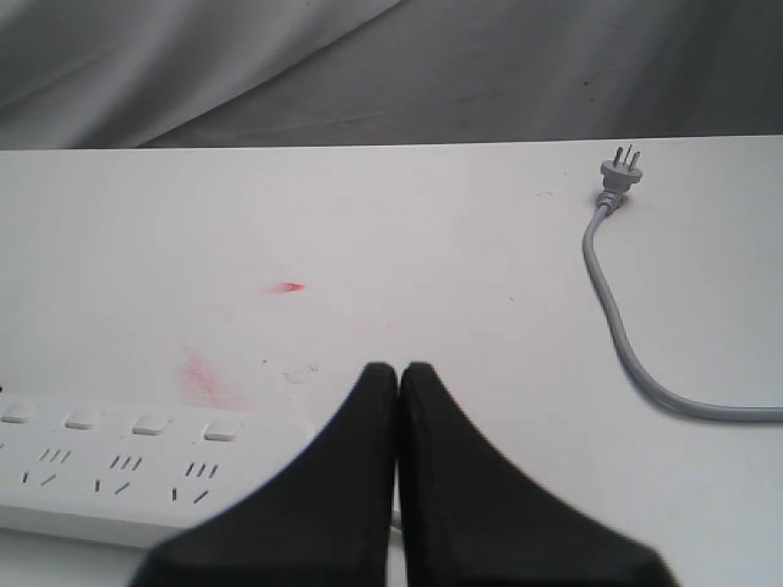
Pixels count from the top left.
Seen from the camera, does the plug at (620, 174) appear farther or closer than the power strip at (129, 476)? Answer: farther
Toward the power strip at (129, 476): must the plug at (620, 174) shift left or right in the frame? Answer: left
In the image, to move the plug at (620, 174) to the power strip at (129, 476), is the direction down or up? Answer: down
